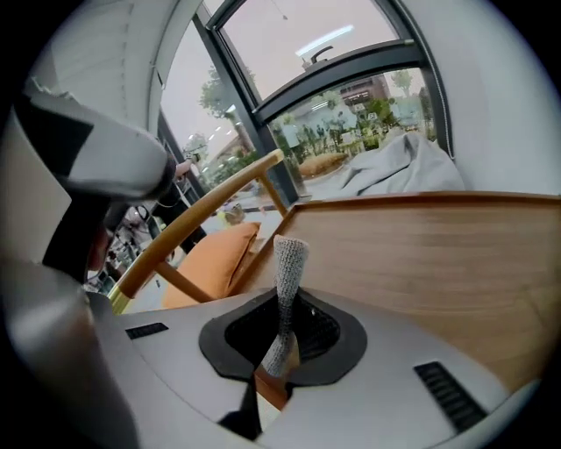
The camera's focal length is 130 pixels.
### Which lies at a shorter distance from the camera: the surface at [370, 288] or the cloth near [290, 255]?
The cloth near [290, 255]

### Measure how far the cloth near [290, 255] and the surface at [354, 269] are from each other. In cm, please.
9.8 cm

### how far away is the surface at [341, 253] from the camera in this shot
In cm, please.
16.7 cm

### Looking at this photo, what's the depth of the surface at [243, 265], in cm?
50.7 cm

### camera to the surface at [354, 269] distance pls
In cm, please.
14.1 cm

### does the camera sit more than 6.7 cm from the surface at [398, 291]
Yep

